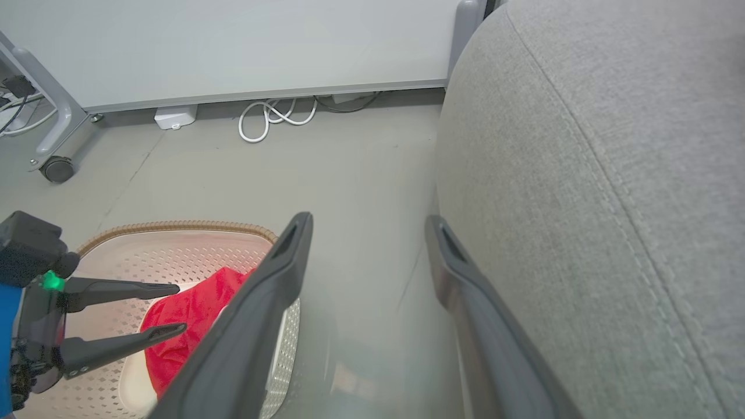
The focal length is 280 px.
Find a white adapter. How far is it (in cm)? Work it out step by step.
Position in the image: (174, 117)
Endpoints: (154, 119), (195, 116)
Size in the image = √((195 − 154)² + (119 − 116)²) = 41 px
Real size ≈ 10.1 cm
Distance = focal length × real size ÷ size in the image = 280 × 10.1 ÷ 41 = 69.0 cm
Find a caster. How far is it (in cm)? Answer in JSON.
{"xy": [55, 169], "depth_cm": 62.4}
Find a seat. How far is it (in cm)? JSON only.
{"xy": [610, 174], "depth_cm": 13.4}
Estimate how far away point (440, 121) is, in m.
0.40
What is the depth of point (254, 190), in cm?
59.4
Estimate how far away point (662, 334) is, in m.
0.10
